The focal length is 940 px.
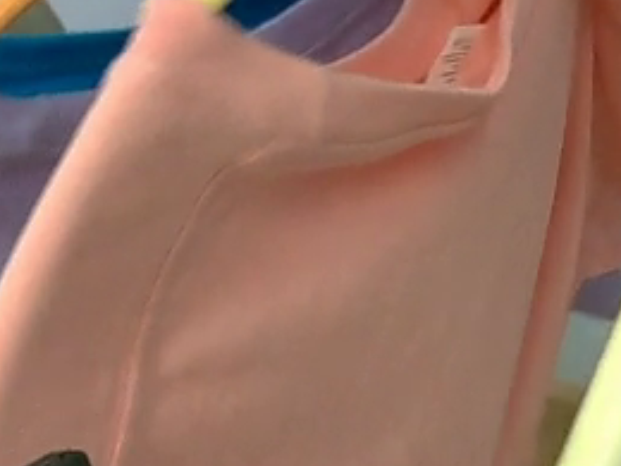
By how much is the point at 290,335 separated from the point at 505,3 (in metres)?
0.15

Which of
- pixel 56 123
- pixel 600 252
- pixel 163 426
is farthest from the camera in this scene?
pixel 600 252

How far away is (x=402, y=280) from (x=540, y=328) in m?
0.18

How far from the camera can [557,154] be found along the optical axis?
44.0 centimetres

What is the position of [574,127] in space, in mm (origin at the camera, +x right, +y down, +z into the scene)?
(133, -52, 472)

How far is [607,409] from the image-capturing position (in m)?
0.13

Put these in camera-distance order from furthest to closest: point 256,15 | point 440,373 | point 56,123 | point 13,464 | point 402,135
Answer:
point 256,15 > point 440,373 > point 56,123 > point 402,135 > point 13,464

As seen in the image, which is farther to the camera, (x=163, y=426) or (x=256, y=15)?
(x=256, y=15)

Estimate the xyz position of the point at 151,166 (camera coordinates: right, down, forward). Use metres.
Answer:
(-0.037, -0.015, 0.228)

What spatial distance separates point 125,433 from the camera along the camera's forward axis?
23.0 cm

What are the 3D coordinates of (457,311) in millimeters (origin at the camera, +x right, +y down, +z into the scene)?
(58, 31, 365)

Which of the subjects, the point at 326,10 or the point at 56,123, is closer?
the point at 56,123

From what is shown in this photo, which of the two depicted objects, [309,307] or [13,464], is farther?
[309,307]

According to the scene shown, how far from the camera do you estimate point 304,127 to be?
0.856 feet

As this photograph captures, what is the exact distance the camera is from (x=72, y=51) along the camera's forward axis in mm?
401

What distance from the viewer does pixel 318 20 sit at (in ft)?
1.22

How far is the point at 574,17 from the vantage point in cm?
43.7

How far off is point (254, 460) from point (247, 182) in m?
0.08

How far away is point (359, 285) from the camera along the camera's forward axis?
1.003 ft

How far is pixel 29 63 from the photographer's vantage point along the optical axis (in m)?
0.40

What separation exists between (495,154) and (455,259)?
4.4 cm

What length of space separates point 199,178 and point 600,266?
1.189 ft
